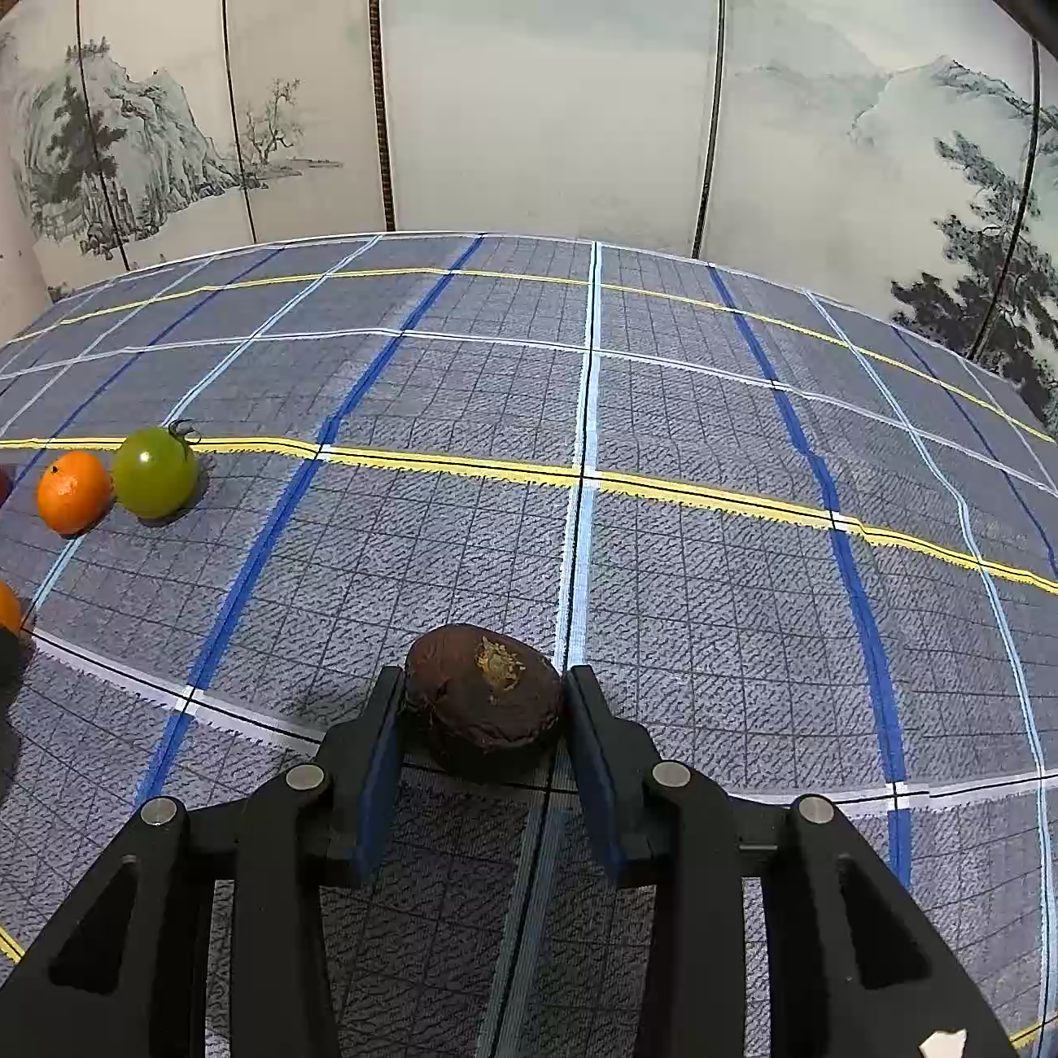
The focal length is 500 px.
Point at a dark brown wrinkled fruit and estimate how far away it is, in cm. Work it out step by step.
Pixel: (485, 699)
Edge pixels: (405, 702), (561, 702)
Span in pixels = 561 − 405 = 156 px
Actual span ≈ 3.4 cm
Depth = focal length × actual span / span in pixels = 500 × 3.4 / 156 = 10.9 cm
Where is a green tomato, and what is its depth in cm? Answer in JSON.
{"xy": [155, 468], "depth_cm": 15.2}
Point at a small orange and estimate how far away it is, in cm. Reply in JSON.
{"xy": [73, 490], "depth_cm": 15.5}
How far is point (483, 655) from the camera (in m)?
0.108
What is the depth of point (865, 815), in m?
0.093
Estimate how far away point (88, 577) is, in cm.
15.3
